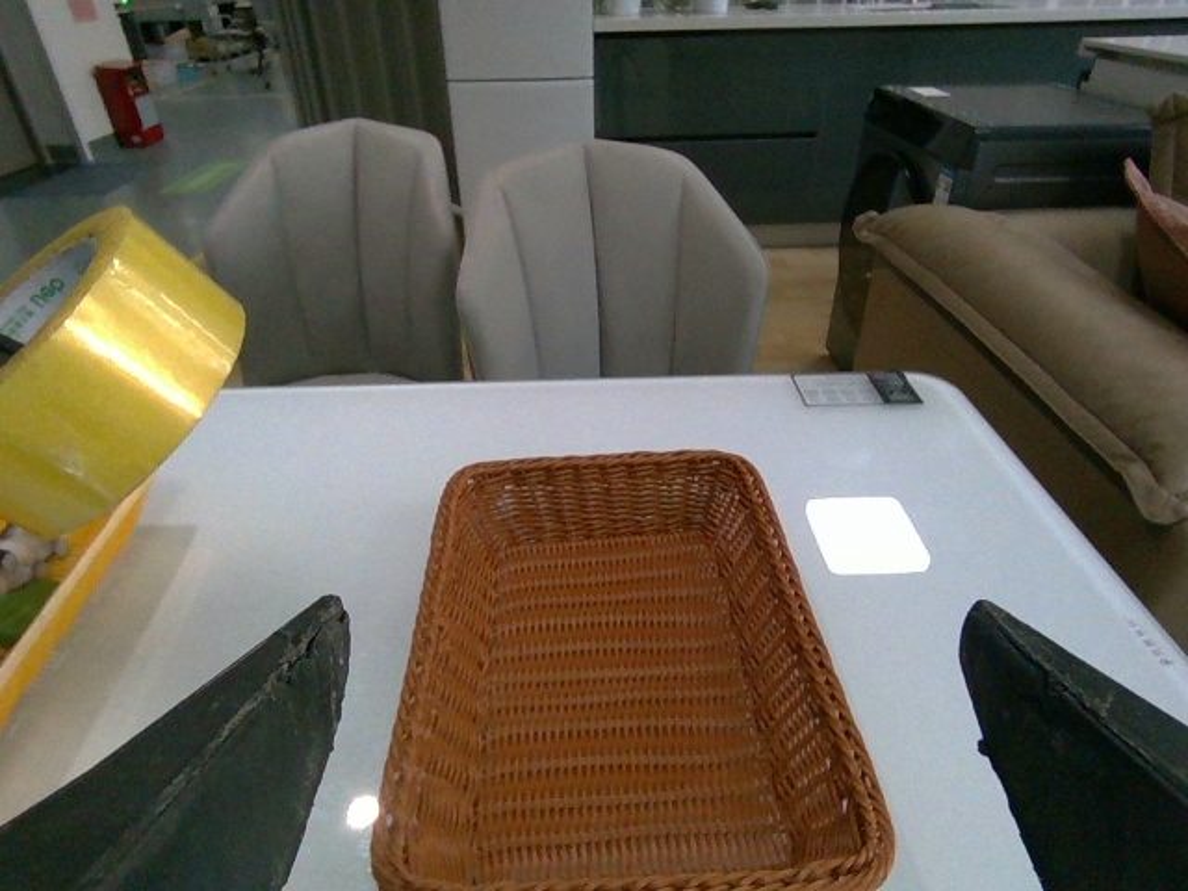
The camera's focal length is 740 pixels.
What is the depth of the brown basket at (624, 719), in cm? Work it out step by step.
Actual size ≈ 24.4 cm
Edges: (407, 671), (832, 671)
Size in pixels = 832 − 407 = 425 px
Distance = focal length × actual size / size in pixels = 740 × 24.4 / 425 = 42.5 cm
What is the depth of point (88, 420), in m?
0.199
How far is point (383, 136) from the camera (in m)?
1.226
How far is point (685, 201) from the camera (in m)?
1.068
